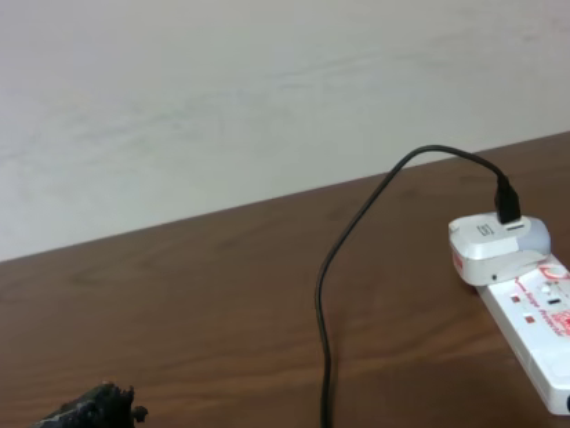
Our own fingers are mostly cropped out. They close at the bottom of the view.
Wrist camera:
Query: how far do I still have to push forward to be even with the white adapter at (498,250)
Result: 22.6 centimetres.
Query: Should the end effector go left or right so it's aligned with the white adapter at (498,250)?
Result: Right.
